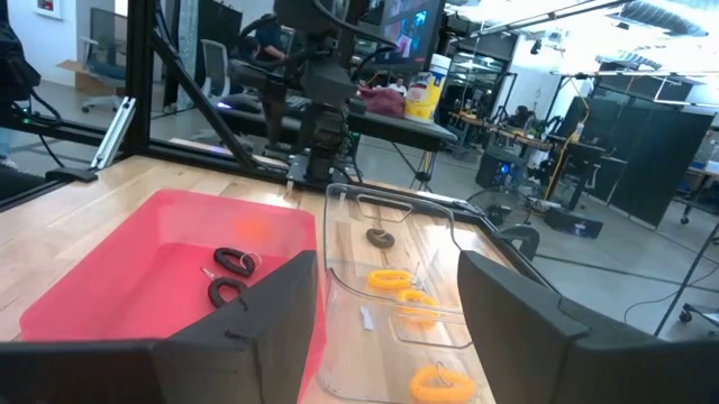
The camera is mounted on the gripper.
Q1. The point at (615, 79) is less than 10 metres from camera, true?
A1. Yes.

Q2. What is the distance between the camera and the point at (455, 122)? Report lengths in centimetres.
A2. 502.4 centimetres.

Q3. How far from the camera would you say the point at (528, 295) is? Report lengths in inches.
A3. 3.0 inches.

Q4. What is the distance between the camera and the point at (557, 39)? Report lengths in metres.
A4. 4.747 metres.

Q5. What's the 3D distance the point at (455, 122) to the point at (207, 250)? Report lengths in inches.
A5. 195.2 inches.

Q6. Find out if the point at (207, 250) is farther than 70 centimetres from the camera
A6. No.

